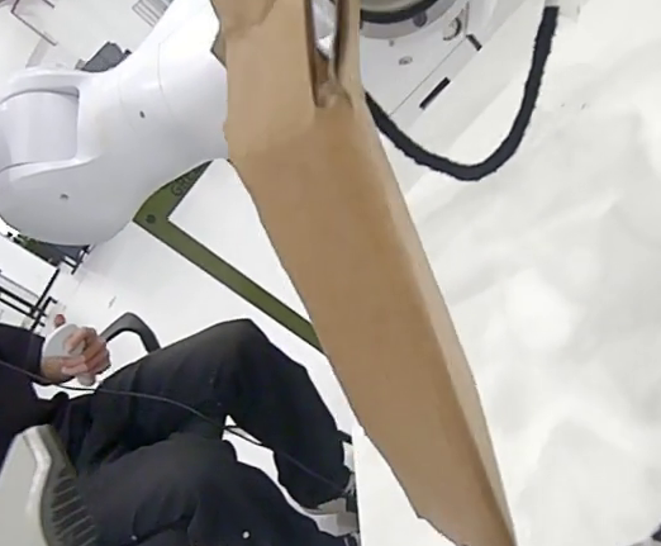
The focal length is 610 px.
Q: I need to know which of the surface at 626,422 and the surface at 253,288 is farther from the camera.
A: The surface at 253,288.
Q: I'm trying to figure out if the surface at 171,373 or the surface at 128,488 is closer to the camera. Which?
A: The surface at 128,488.
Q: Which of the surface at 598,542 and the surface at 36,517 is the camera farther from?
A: The surface at 598,542.
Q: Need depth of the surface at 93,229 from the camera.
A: 48.1 centimetres.
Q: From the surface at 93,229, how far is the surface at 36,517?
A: 41.7 centimetres.
